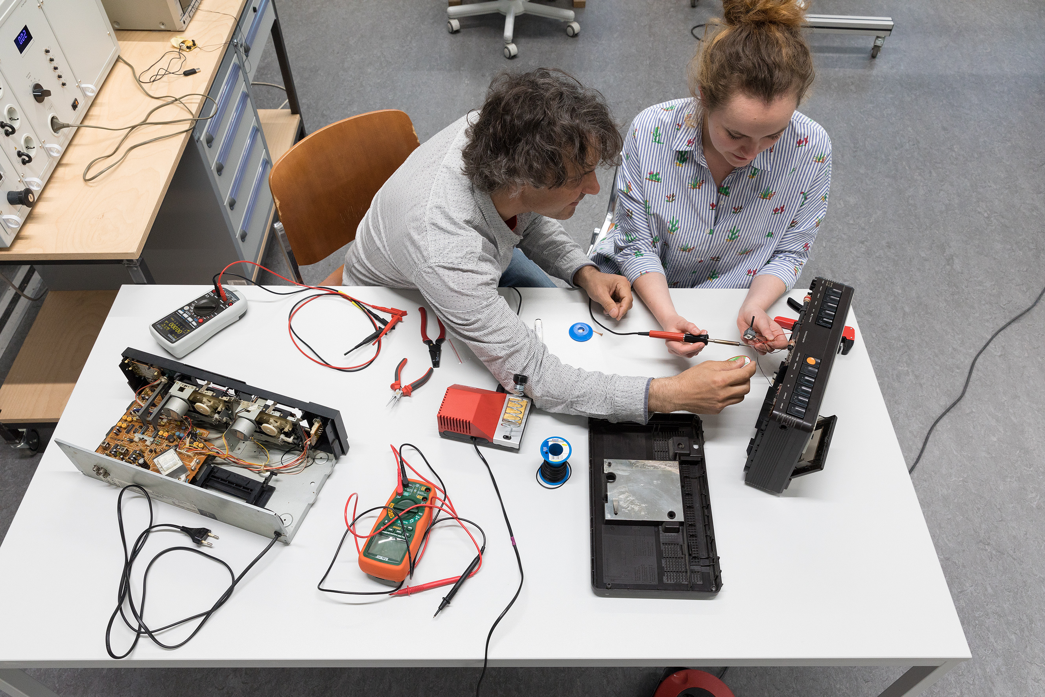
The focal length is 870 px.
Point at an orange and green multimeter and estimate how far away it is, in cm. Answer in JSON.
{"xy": [397, 534], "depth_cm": 136.4}
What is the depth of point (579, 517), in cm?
142.3
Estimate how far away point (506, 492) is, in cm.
145.3
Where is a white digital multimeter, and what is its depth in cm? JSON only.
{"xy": [198, 322], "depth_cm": 163.6}
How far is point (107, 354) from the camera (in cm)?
162.3
